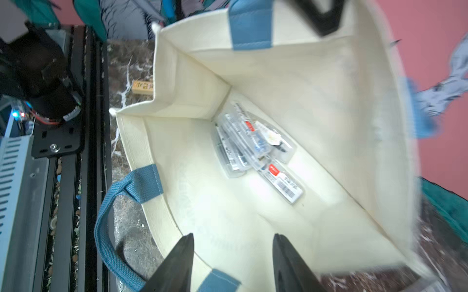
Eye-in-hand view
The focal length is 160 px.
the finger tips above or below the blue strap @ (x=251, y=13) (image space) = below
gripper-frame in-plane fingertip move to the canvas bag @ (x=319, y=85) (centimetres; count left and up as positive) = -10.0, 6.5
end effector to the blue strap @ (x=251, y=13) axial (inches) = 3.8
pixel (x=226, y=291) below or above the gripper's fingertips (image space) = below
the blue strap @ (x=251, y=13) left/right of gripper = right
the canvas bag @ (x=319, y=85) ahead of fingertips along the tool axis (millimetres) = 140
